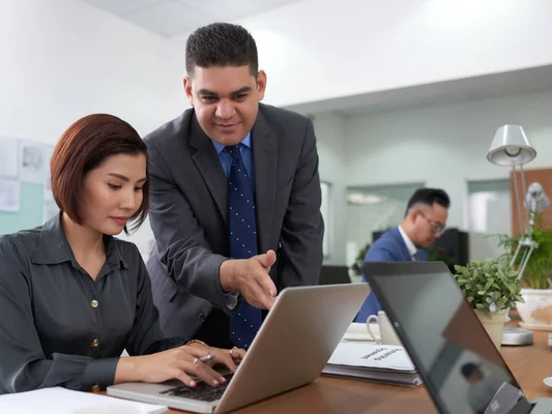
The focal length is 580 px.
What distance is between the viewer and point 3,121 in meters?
3.37

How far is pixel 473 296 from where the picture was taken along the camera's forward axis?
132 cm

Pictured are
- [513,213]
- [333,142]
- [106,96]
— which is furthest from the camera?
[333,142]

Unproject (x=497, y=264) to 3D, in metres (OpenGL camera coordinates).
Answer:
(0.56, -0.14, -1.46)

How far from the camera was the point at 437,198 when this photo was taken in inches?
137

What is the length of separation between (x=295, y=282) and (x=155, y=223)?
41 centimetres

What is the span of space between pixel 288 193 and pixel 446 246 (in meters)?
4.80

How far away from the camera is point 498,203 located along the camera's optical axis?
639 centimetres

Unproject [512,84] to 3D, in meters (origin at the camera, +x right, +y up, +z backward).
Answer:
(2.33, 1.21, -5.77)

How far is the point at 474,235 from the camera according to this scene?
6.56 metres

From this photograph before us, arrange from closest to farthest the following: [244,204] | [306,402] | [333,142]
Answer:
[306,402], [244,204], [333,142]

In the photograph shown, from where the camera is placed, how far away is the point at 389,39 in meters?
3.73

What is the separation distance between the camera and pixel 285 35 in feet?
13.7

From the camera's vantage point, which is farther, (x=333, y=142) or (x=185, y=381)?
(x=333, y=142)

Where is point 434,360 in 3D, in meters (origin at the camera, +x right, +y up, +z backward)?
(0.17, -0.16, -0.62)

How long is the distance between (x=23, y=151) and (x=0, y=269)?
2.58m

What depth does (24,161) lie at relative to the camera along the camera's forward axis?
11.3 feet

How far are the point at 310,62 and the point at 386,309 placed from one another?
3.62m

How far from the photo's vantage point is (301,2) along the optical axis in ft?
13.5

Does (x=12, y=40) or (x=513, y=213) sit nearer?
(x=12, y=40)

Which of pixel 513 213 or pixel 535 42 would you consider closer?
pixel 535 42

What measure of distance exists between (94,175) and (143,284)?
11.9 inches

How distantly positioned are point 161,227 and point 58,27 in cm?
268
